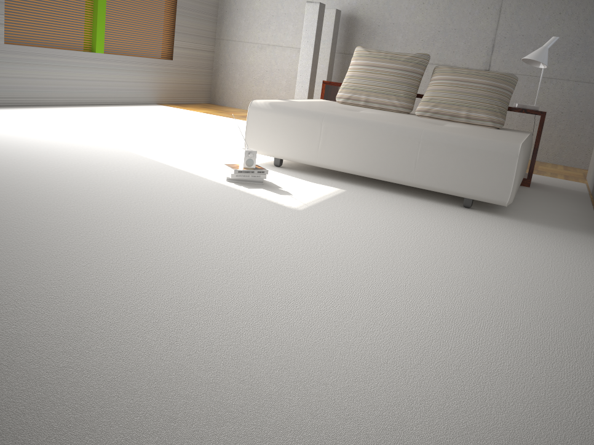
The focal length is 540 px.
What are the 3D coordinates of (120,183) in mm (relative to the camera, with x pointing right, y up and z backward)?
(-1092, 242, -3358)

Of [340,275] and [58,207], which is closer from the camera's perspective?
[340,275]

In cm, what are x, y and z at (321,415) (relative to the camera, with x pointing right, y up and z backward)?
(6, -49, -141)

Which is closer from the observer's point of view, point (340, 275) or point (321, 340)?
point (321, 340)

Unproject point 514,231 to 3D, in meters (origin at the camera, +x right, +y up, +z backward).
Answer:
(1.38, -0.06, -3.45)

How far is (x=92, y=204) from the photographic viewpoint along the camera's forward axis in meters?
2.88

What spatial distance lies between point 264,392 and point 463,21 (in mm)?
6983

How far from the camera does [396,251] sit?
2.76 metres

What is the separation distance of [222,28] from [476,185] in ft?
21.0

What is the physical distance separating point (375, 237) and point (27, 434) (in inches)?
79.9

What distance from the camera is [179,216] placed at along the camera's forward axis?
2.86 metres

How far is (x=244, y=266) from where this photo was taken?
2310mm

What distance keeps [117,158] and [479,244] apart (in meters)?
2.63

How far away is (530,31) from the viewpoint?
6.91 m

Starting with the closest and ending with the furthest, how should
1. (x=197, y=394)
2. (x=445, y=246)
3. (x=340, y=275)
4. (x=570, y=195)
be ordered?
(x=197, y=394) → (x=340, y=275) → (x=445, y=246) → (x=570, y=195)

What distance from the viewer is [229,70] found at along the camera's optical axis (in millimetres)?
8954

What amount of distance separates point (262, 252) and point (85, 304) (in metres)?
0.88

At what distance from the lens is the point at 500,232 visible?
3372 millimetres

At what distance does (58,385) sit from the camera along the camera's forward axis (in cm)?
140

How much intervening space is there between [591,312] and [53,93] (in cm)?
609

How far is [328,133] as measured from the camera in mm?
4159

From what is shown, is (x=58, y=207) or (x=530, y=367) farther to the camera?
(x=58, y=207)

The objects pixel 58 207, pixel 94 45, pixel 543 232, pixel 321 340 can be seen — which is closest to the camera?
pixel 321 340
